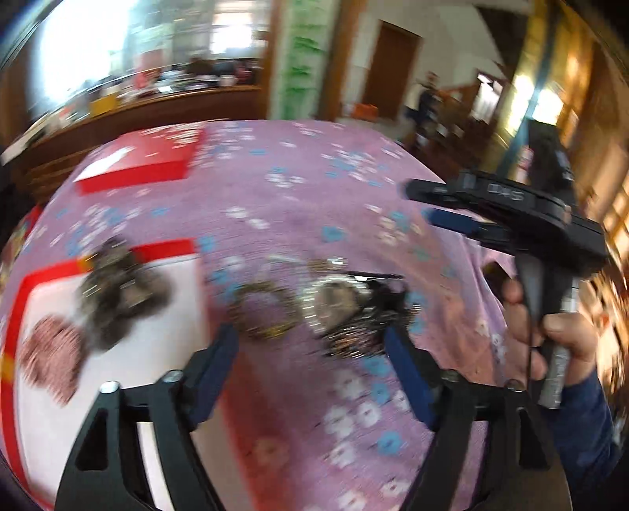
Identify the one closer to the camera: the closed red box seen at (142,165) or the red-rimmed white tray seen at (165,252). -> red-rimmed white tray
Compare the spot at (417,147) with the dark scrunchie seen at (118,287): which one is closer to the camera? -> dark scrunchie seen at (118,287)
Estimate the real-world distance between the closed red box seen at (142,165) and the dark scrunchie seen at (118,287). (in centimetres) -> 27
